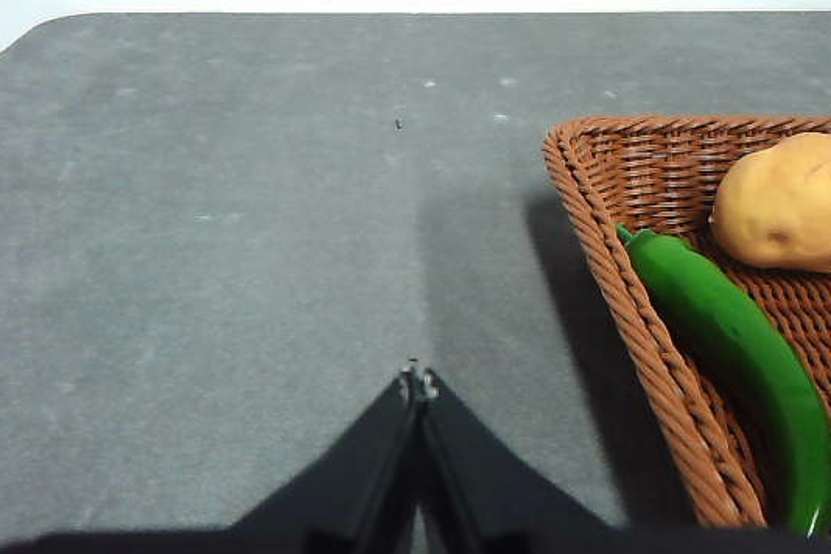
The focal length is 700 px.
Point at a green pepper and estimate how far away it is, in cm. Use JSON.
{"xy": [736, 346], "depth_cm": 26.1}
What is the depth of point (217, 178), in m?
0.430
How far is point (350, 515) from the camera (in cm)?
8.1
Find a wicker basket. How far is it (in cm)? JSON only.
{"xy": [649, 170], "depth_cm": 36.9}
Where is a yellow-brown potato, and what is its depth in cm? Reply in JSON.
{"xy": [816, 201], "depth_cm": 30.3}
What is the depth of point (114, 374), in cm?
29.3
